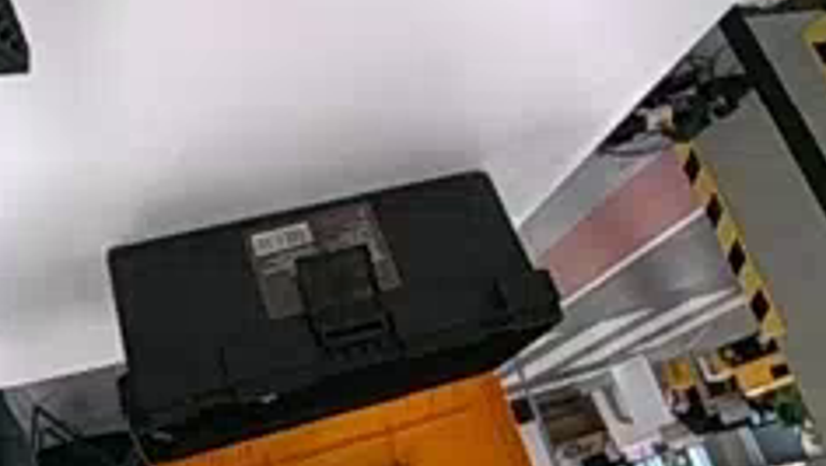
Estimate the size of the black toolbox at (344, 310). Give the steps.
Real size ~ 32.7 cm
Edge pixels: (128, 357), (535, 269)
Size in the image = sqrt((535 - 128)**2 + (357 - 269)**2) = 416 px
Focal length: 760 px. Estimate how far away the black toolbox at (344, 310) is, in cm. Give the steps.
Distance from the camera = focal length * real size / size in the image = 760 * 32.7 / 416 = 59.7 cm
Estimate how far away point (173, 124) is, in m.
0.465
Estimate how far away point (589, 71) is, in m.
0.555
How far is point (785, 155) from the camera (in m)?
2.428
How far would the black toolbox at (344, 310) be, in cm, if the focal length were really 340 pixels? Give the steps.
Distance from the camera = focal length * real size / size in the image = 340 * 32.7 / 416 = 26.7 cm
